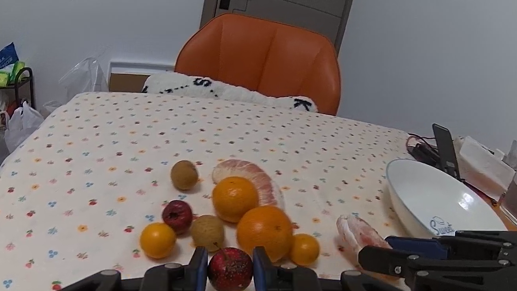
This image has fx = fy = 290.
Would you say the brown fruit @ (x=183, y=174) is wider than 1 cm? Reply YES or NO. YES.
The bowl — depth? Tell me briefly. The bowl sits about 32.6 cm away.
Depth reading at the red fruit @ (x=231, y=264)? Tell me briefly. About 13.8 cm from the camera.
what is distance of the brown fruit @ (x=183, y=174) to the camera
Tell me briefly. About 26.0 cm from the camera.
